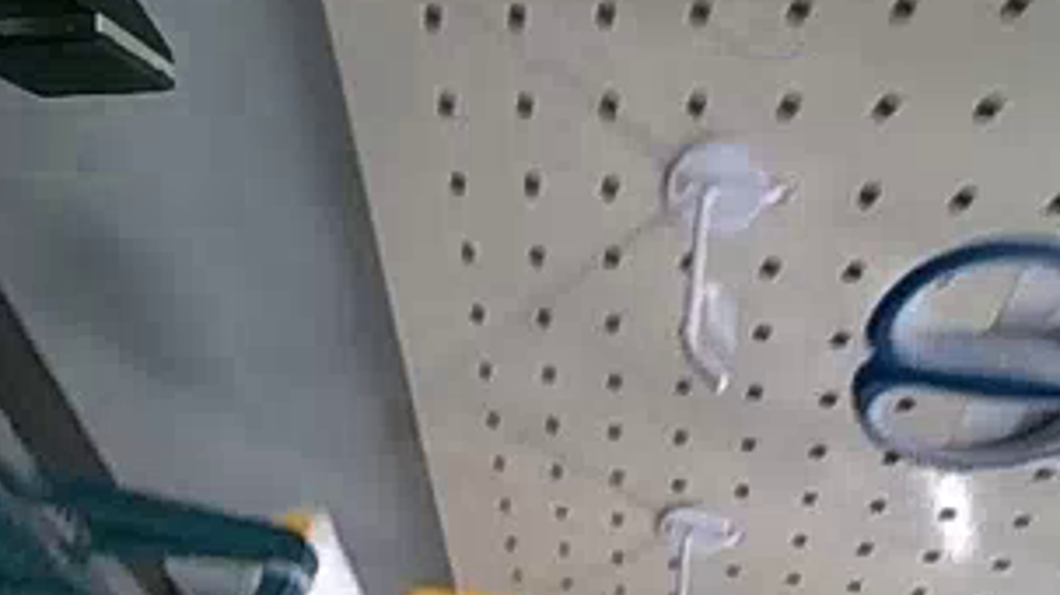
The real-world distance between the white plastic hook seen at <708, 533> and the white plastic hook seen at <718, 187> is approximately 0.18 m.
